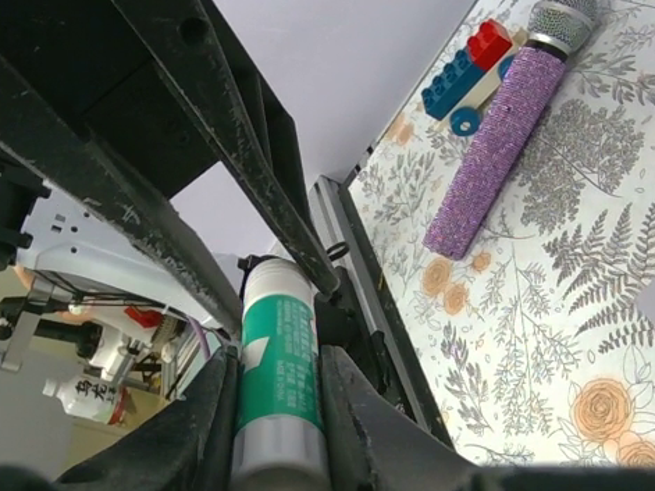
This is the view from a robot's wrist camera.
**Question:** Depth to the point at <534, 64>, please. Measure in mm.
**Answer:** It's 501 millimeters away.

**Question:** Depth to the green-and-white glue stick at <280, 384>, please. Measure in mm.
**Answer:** It's 123 millimeters away.

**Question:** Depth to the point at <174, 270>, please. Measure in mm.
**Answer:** It's 174 millimeters away.

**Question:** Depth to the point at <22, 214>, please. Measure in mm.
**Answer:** It's 496 millimeters away.

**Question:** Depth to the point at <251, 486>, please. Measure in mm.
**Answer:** It's 105 millimeters away.

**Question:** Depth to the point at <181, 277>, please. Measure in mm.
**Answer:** It's 174 millimeters away.

